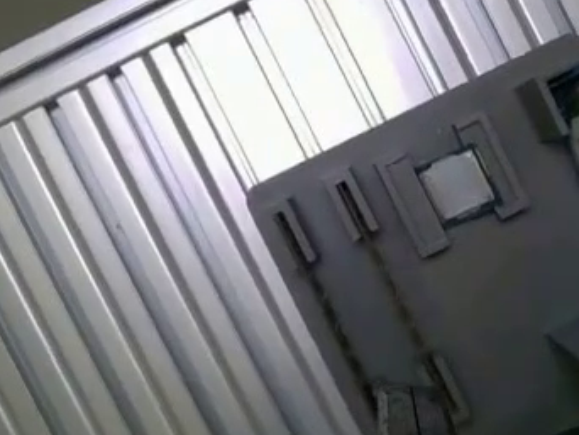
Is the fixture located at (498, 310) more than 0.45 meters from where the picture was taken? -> No
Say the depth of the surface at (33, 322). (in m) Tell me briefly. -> Maybe 0.39 meters.
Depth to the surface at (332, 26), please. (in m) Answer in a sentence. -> I'd estimate 0.37 meters.
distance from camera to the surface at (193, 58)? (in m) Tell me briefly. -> Estimated at 0.38 meters.
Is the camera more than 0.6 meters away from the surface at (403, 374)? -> No
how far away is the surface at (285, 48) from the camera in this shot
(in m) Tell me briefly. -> About 0.37 meters.
